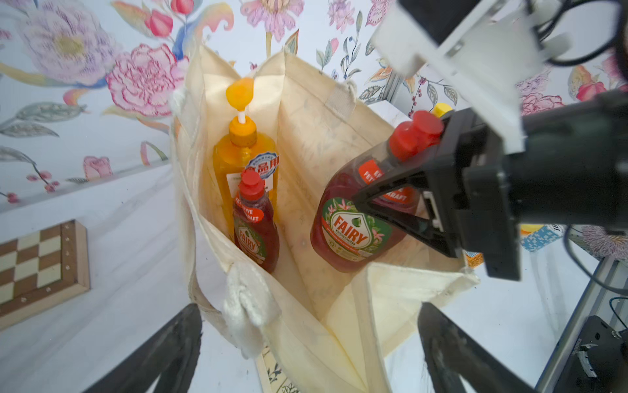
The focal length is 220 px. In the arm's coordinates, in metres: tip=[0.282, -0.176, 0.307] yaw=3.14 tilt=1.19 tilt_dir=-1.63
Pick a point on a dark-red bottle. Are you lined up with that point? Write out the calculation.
Dark-red bottle: at (349, 228)
Going straight down, the gripper lands at: (285, 372)
Offset right in the image ~ 0.048 m
Offset up in the image ~ 0.091 m
Image right, in the arm's axes = (cos(yaw), sin(yaw)) = (cos(3.14), sin(3.14)) = (-1.000, 0.002)
Image up, in the arm's axes = (-sin(yaw), cos(yaw)) = (-0.002, -1.000)
Move = offset right * image right + offset up * image up = 0.048 * (-1.000, 0.002) + 0.091 * (-0.002, -1.000) = (-0.048, -0.091) m
Goal = tip + move = (0.282, -0.176) + (-0.048, -0.091) = (0.234, -0.267) m
Length of the move = sqrt((-0.048)**2 + (-0.091)**2) = 0.103 m
Lined up (within 0.02 m)? 0.103 >= 0.02, so no
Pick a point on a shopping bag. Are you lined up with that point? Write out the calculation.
Shopping bag: at (316, 112)
Going straight down, the gripper lands at: (285, 372)
Offset right in the image ~ 0.013 m
Offset up in the image ~ 0.231 m
Image right, in the arm's axes = (cos(yaw), sin(yaw)) = (cos(3.14), sin(3.14)) = (-1.000, 0.002)
Image up, in the arm's axes = (-sin(yaw), cos(yaw)) = (-0.002, -1.000)
Move = offset right * image right + offset up * image up = 0.013 * (-1.000, 0.002) + 0.231 * (-0.002, -1.000) = (-0.013, -0.231) m
Goal = tip + move = (0.282, -0.176) + (-0.013, -0.231) = (0.269, -0.407) m
Length of the move = sqrt((-0.013)**2 + (-0.231)**2) = 0.231 m
Lined up (within 0.02 m)? 0.231 >= 0.02, so no
